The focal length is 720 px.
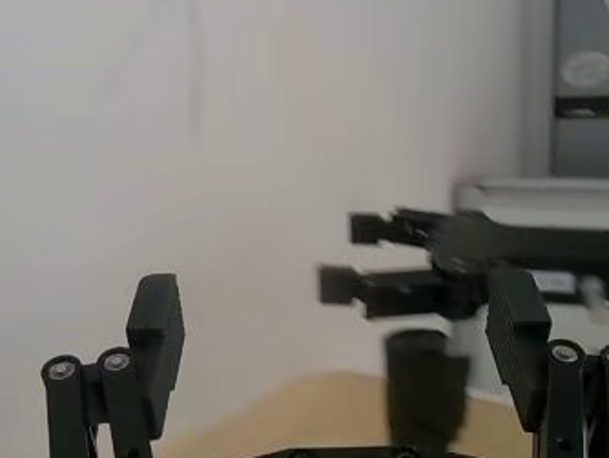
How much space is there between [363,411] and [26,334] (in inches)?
16.61

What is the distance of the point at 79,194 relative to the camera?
1.489 ft

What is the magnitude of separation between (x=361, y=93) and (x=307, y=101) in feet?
0.325

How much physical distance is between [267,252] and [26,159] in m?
0.257

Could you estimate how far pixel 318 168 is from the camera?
2.245ft

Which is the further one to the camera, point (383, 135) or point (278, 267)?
point (383, 135)

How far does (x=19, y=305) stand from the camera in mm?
422

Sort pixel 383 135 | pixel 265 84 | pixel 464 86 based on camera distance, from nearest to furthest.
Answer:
1. pixel 265 84
2. pixel 383 135
3. pixel 464 86

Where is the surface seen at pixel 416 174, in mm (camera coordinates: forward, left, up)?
(856, -134, 65)

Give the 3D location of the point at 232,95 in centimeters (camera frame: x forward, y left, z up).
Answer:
(56.7, 5.6, 10.5)

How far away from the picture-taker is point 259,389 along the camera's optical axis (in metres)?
0.643

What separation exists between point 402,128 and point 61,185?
0.462 metres

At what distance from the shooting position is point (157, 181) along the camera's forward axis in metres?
0.513

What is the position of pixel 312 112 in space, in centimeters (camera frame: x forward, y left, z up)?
(66.4, -0.8, 10.7)

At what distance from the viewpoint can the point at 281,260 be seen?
0.652m

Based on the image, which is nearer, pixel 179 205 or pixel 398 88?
pixel 179 205

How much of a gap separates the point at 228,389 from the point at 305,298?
0.414ft

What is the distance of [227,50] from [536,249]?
0.309 meters

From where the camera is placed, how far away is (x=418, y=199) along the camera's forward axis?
866mm

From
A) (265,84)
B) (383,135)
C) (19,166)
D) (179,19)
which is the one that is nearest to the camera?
(19,166)

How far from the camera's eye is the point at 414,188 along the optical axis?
2.803ft

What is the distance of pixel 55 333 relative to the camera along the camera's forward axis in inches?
17.60

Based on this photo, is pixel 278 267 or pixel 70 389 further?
pixel 278 267
